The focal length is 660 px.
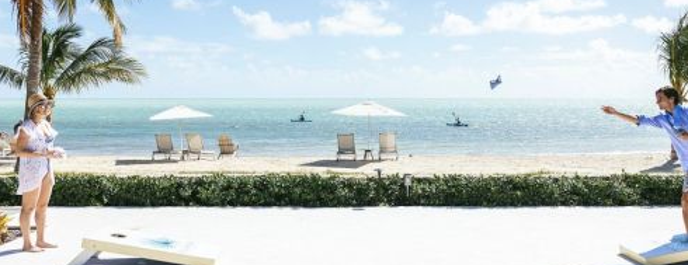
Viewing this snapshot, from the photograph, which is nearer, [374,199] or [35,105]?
[35,105]

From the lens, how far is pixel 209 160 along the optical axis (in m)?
20.2

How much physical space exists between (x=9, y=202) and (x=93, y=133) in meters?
56.1

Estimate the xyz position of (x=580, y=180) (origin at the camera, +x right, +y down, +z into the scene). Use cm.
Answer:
(358, 72, 984)

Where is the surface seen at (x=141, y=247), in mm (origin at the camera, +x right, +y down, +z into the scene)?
(-1734, 985, 5678)

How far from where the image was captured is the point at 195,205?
9.76 m

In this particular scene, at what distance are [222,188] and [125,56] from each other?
1092 cm

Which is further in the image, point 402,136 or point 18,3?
point 402,136

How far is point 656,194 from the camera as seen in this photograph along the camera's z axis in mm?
9567

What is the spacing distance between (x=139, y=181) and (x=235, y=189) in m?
1.46

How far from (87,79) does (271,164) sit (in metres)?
6.07

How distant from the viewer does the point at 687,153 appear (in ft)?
20.2

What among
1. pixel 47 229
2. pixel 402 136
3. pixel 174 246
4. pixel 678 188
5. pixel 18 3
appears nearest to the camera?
pixel 174 246

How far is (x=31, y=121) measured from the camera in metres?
6.30

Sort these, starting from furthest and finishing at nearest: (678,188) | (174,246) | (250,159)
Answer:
(250,159) > (678,188) > (174,246)

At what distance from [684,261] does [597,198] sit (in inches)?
152

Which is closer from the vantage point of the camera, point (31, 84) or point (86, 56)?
point (31, 84)

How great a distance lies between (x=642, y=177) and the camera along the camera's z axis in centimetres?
988

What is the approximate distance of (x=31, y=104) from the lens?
6260mm

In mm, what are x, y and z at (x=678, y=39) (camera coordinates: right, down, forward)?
(9384, -2595, 18066)

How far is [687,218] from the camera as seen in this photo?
617 cm

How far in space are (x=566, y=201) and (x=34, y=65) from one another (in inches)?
416

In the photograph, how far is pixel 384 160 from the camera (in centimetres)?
1947
